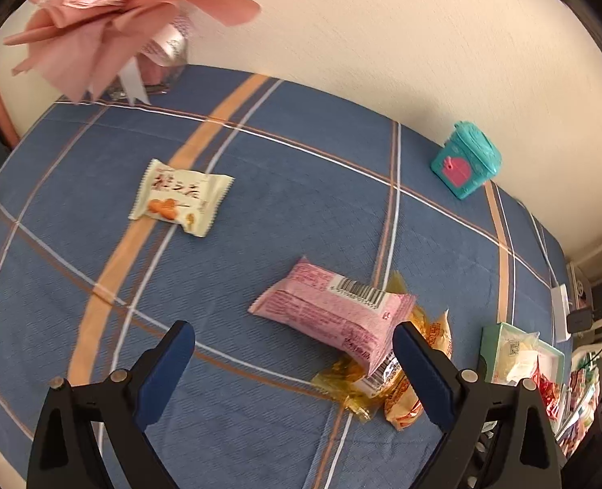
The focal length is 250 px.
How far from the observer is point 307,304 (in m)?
0.164

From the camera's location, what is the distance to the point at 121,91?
0.257 metres

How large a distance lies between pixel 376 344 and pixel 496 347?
18.2 centimetres

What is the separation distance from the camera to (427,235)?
258 millimetres

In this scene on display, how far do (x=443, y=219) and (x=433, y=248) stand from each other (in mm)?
53

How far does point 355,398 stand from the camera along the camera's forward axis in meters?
0.154

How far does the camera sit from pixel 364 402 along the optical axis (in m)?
0.153

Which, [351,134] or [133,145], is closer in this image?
[133,145]

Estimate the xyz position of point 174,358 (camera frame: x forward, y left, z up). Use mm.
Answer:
(80, 49, -44)

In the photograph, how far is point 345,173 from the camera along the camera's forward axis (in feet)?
0.872

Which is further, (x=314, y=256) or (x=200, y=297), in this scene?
(x=314, y=256)

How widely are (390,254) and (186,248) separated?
19.1cm

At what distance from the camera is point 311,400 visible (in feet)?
0.556

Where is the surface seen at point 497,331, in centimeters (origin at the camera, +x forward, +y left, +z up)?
(20.1, -22.3, -9.4)

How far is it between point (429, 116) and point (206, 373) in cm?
44.6

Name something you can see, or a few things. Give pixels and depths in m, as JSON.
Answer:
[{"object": "pink packet", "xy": [334, 312], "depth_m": 0.154}]

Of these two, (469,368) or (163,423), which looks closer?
(163,423)

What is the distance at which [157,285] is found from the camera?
179mm
